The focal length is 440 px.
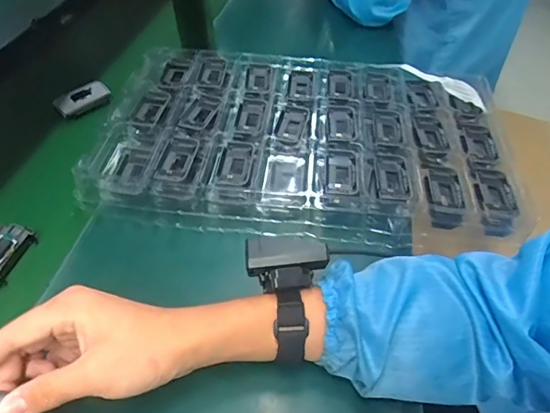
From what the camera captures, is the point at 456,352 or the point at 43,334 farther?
the point at 456,352

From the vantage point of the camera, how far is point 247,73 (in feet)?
2.150

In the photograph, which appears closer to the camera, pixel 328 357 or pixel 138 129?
pixel 328 357

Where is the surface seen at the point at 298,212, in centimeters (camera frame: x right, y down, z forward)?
(2.6, 0.7, 48.6)

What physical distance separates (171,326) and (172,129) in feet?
0.924

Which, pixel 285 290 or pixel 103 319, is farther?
pixel 285 290

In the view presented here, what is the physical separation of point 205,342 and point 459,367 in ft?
0.673

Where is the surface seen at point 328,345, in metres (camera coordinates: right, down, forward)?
(0.042, 0.111, 0.351)

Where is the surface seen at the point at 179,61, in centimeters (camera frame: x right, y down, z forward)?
(-14.1, -21.5, 66.2)

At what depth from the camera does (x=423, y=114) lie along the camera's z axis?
588mm

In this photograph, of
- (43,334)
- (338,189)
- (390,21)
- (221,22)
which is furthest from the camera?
(221,22)

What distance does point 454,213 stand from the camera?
1.538 feet

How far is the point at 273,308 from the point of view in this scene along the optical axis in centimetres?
35.2

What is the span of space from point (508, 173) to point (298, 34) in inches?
30.45

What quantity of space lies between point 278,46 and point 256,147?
73.2 centimetres

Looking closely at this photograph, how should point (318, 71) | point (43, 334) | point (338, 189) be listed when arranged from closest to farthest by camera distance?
point (43, 334)
point (338, 189)
point (318, 71)

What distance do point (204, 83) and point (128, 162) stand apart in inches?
6.42

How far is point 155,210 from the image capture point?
49.7 cm

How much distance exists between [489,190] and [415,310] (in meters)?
0.239

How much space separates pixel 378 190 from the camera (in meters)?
0.487

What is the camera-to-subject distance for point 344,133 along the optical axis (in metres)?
0.566

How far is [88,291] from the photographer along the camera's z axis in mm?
330

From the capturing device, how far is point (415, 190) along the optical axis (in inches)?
19.33
